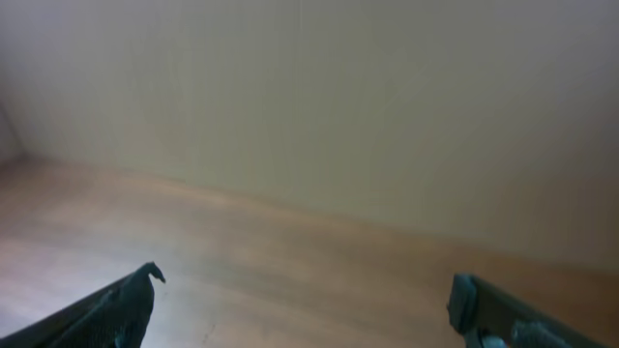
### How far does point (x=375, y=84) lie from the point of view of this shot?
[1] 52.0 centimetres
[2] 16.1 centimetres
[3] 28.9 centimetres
1

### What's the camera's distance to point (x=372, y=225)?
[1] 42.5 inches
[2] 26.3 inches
2

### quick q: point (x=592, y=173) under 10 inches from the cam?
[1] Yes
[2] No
2

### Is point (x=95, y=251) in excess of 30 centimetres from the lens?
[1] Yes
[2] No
1

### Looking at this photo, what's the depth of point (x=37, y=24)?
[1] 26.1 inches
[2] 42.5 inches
1

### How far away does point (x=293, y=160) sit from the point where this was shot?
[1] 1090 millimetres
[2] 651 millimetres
2

